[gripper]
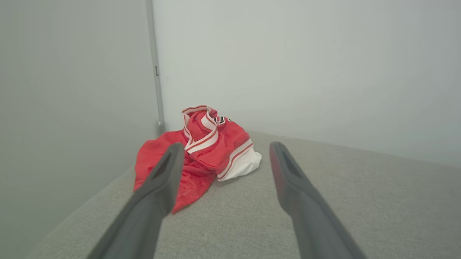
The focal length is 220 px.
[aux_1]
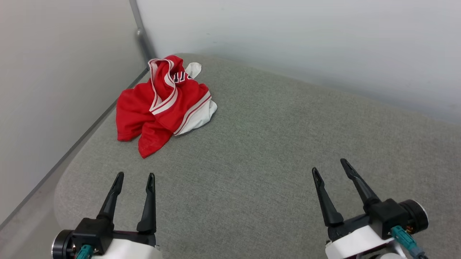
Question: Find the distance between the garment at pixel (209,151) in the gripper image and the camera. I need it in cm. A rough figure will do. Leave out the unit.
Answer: 36

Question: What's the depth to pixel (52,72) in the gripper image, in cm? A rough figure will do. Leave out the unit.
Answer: 50

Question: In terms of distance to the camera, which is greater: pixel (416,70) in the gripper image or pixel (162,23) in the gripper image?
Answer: pixel (162,23) in the gripper image

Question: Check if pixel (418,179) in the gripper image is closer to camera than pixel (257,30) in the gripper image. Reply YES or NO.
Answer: YES.

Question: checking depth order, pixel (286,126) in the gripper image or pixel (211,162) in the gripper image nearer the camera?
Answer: pixel (211,162) in the gripper image

